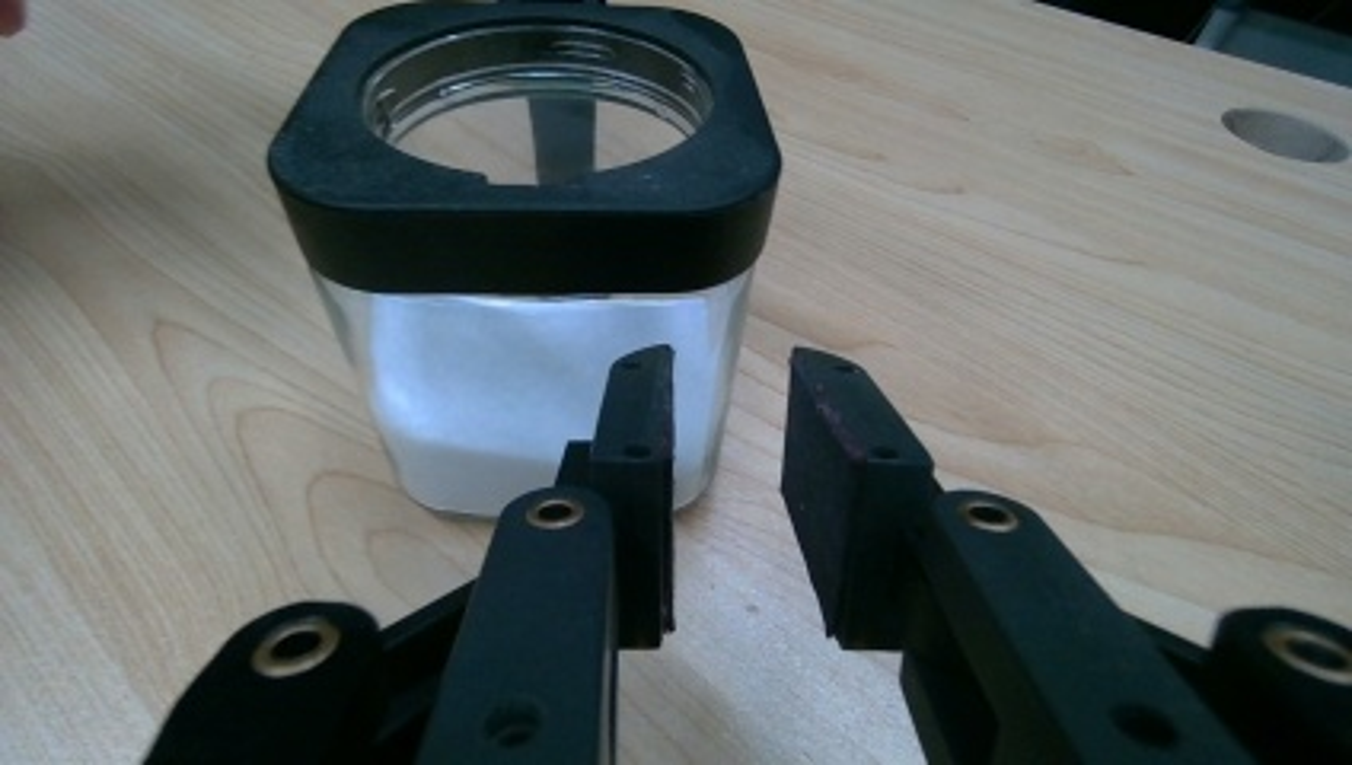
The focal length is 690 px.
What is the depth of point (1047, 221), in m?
0.243
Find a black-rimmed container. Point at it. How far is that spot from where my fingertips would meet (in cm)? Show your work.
Where the fingertips would meet: pixel (729, 435), depth ~ 11.2 cm
Black-rimmed container: pixel (524, 157), depth ~ 15.2 cm
Ahead = object depth - fingertip depth = 15.2 - 11.2 = 4.0 cm
Right of the fingertips ~ -4.2 cm
Down from the fingertips ~ -5.8 cm
Straight-line distance = sqrt(ahead**2 + right**2 + down**2) = sqrt(4.0**2 + (-4.2)**2 + (-5.8)**2) = 8.2 cm
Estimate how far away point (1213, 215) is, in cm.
25.3
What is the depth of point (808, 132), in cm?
27.7
